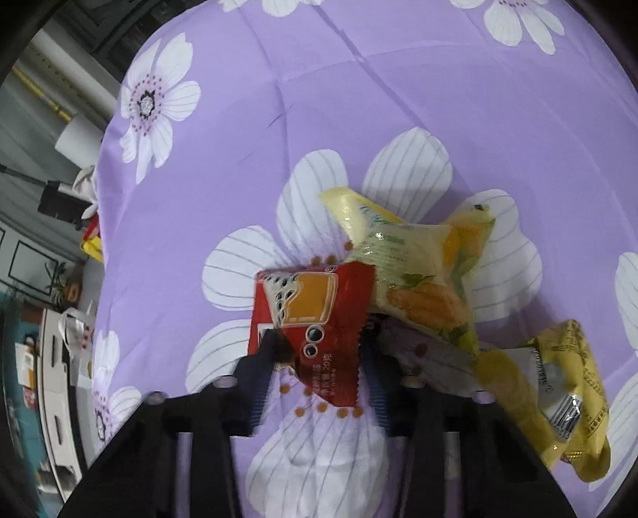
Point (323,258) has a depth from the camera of 14.6 cm.
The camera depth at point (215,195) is 20.6 cm.
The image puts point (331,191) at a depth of 13.2 cm.
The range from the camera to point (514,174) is 11.5 cm.
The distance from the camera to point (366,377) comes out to 9.0 cm.
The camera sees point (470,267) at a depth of 9.9 cm.
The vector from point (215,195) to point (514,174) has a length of 24.3 cm.
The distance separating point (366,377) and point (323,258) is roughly 7.6 cm.
